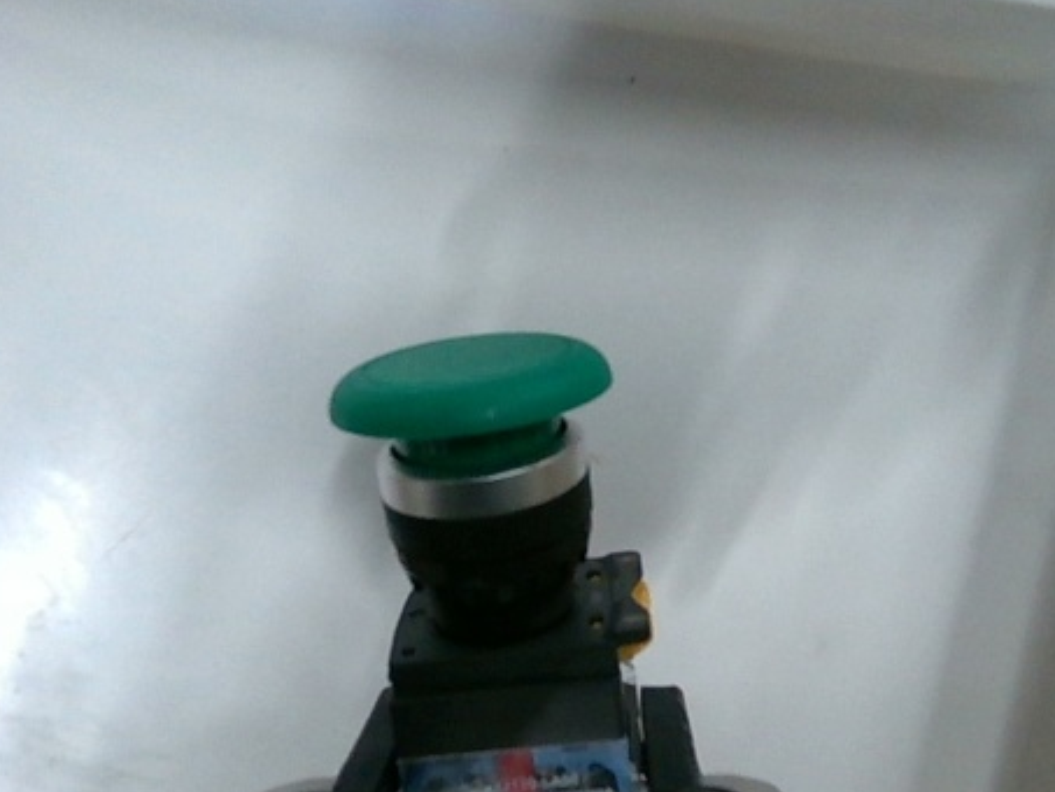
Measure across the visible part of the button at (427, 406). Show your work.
Actual size ≈ 3.4 cm
Opposite edges: (331, 411), (589, 399)
Size in the image = √((589 - 331)² + (411 - 399)²) = 258 px
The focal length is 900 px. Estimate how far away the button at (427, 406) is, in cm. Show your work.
Depth = focal length · actual size / size in the image = 900 · 3.4 / 258 = 11.9 cm
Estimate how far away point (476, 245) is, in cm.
17.3
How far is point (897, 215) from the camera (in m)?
0.190
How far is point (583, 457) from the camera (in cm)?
12.3
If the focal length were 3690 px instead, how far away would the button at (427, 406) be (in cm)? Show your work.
Depth = focal length · actual size / size in the image = 3690 · 3.4 / 258 = 48.6 cm
